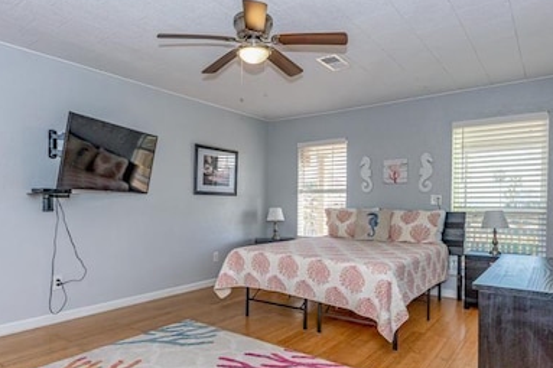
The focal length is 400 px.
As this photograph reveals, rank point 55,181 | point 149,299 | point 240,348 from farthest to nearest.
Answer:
point 149,299
point 55,181
point 240,348

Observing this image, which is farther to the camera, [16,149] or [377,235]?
[377,235]

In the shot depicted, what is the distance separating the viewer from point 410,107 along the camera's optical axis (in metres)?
5.21

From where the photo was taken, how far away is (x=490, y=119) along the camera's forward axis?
466cm

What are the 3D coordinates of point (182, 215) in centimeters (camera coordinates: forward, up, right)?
(506, -42, -121)

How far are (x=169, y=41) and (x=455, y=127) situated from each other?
344 cm

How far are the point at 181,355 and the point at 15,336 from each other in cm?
158

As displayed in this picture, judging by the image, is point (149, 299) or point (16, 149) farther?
point (149, 299)

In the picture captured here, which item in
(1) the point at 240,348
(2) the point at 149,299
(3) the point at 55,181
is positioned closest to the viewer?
(1) the point at 240,348

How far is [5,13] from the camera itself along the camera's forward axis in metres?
2.93

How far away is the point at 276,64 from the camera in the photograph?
2844 mm

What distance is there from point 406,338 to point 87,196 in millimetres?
3349

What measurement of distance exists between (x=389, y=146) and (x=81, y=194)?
3.78 meters

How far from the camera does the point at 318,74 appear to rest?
13.7 feet

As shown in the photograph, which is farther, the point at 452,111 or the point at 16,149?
the point at 452,111

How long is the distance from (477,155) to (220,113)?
11.0ft

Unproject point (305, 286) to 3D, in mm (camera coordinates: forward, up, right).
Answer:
(3436, -909, 251)

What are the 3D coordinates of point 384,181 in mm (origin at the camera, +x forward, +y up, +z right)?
(5344, 22, 1443)

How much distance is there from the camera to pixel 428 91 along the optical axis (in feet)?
16.1

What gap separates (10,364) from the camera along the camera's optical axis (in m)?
2.73

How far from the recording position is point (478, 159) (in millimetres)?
4745

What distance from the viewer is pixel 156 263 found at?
4.69 m

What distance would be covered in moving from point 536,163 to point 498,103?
31.3 inches
